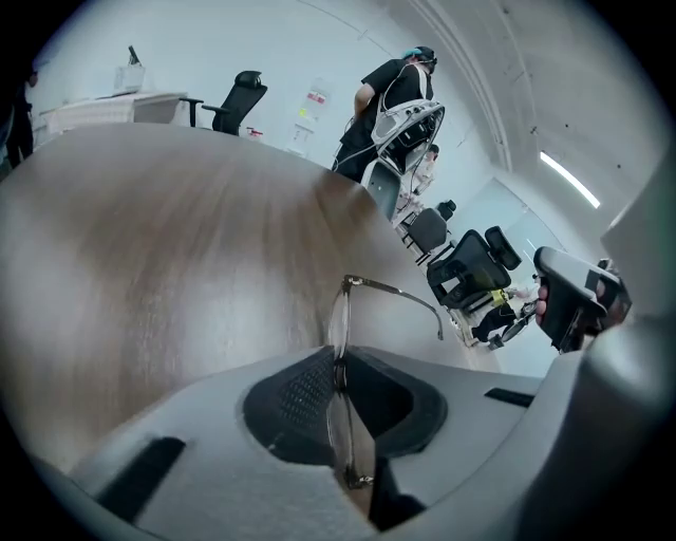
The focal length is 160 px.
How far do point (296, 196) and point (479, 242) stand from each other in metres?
1.290

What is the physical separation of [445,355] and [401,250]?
0.273 metres

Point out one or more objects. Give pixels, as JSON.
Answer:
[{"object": "thin metal-framed glasses", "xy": [341, 317]}]

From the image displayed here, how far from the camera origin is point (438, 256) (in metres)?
1.500

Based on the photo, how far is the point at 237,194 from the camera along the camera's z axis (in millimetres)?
220

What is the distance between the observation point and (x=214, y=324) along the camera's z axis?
0.374 feet

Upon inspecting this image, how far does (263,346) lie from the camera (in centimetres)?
12.7

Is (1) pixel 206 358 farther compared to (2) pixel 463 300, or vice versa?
(2) pixel 463 300

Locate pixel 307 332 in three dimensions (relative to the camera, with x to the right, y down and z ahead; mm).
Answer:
(-31, 67, 156)

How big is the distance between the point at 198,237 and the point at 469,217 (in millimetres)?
4429

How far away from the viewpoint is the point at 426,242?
5.391ft

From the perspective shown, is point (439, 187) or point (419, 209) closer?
point (419, 209)

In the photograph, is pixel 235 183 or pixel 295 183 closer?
pixel 235 183

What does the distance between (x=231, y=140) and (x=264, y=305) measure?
491mm

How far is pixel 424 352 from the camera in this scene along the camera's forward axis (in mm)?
222

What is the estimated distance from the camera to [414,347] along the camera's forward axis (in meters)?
0.220

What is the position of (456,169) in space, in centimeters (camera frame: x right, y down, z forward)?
(238.8, -196.8, 247.8)

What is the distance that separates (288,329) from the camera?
0.148 meters
